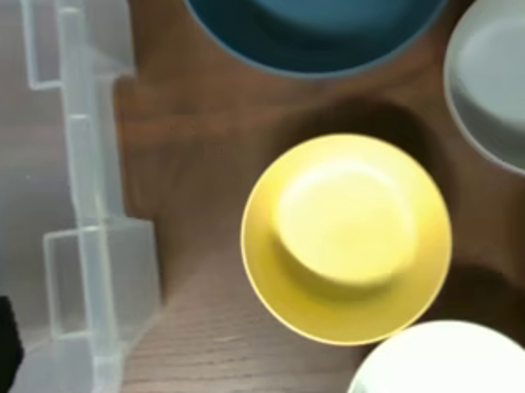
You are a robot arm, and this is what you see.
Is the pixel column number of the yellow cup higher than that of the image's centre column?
Yes
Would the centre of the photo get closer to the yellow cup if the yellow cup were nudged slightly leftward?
Yes
